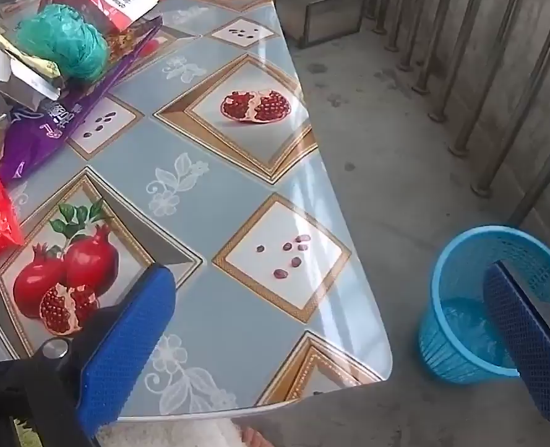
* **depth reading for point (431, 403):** 0.546m
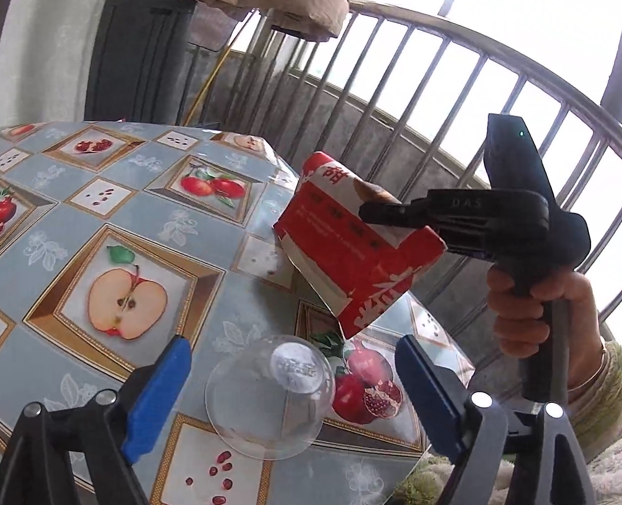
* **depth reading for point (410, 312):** 0.331m
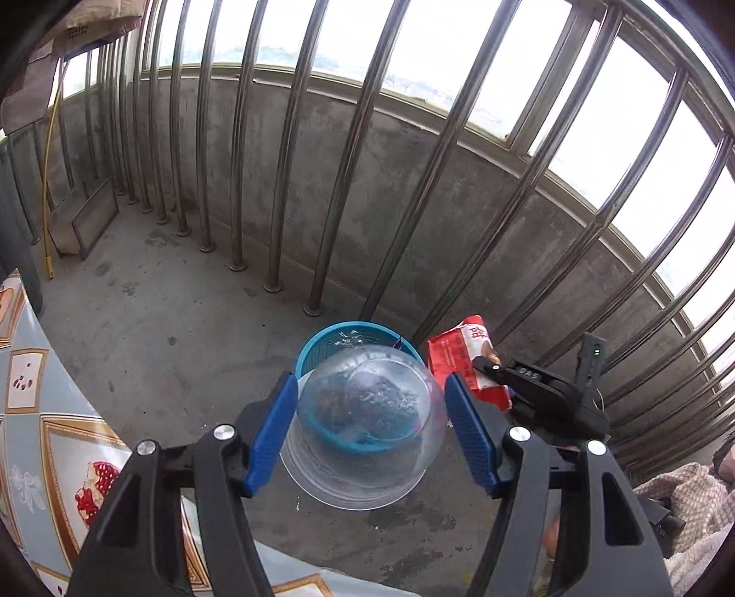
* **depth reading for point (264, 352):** 0.700m
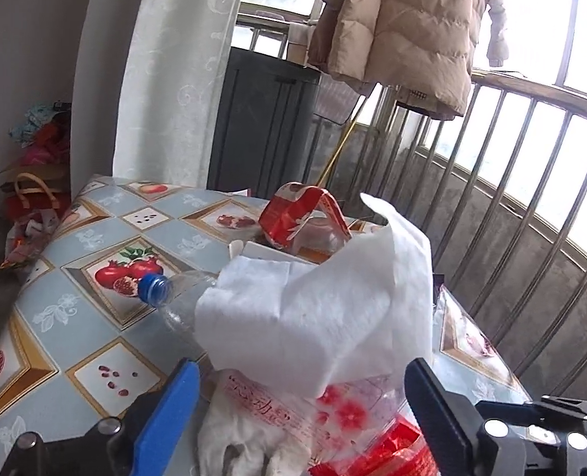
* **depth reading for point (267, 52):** 1.436m
